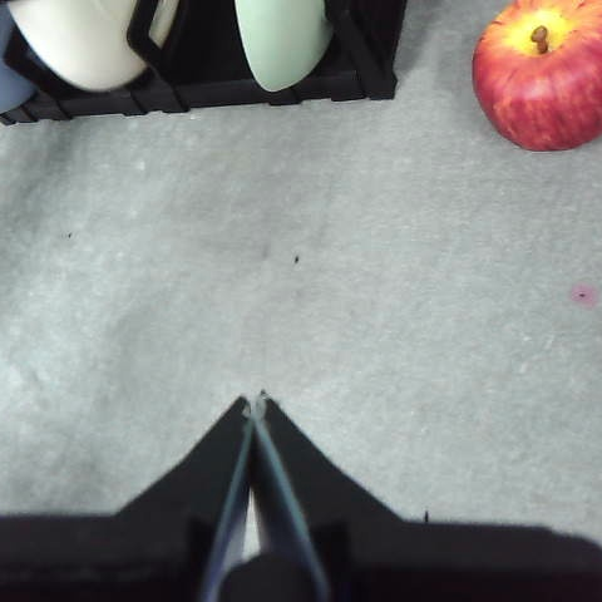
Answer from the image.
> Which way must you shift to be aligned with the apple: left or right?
For the apple, it's right.
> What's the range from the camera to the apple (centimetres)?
It's roughly 25.2 cm from the lens.
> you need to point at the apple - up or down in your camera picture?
The answer is up.
